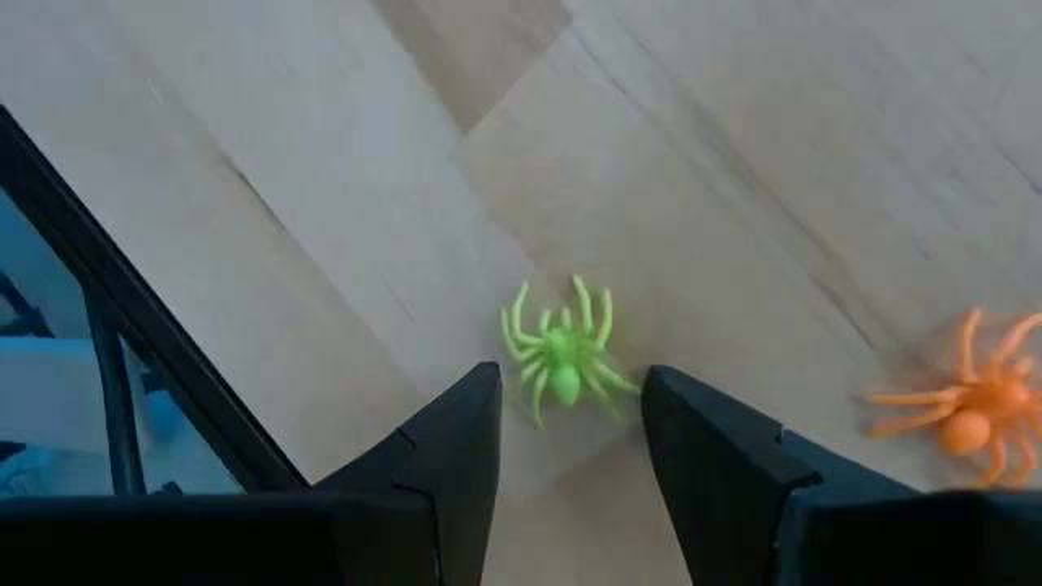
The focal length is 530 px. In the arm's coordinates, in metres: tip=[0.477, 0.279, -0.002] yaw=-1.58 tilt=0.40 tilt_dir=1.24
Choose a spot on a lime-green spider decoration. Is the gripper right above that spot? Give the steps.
Lime-green spider decoration: pixel (559, 355)
Going straight down, the gripper lands at: (580, 382)
Gap right in the picture ≈ -0.004 m
Gap up in the picture ≈ 0.006 m
Picture right, in the arm's axes = (cos(yaw), sin(yaw)) = (cos(-1.58), sin(-1.58)) = (-0.009, -1.000)
Picture up, in the arm's axes = (-sin(yaw), cos(yaw)) = (1.000, -0.009)
Move = gap right * picture right + gap up * picture up = -0.004 * (-0.009, -1.000) + 0.006 * (1.000, -0.009) = (0.006, 0.004) m
Goal = tip + move = (0.477, 0.279) + (0.006, 0.004) = (0.483, 0.283) m
Length of the move = sqrt(0.006^2 + 0.004^2) = 0.007 m
Lined up (within 0.02 m)? 0.007 < 0.02, so yes
